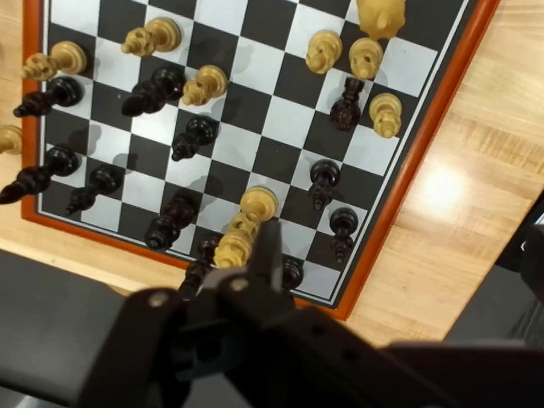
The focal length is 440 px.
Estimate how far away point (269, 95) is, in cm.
38.6
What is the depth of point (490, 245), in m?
0.455
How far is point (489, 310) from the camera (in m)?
1.699
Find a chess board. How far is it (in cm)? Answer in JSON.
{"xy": [247, 14], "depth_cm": 35.8}
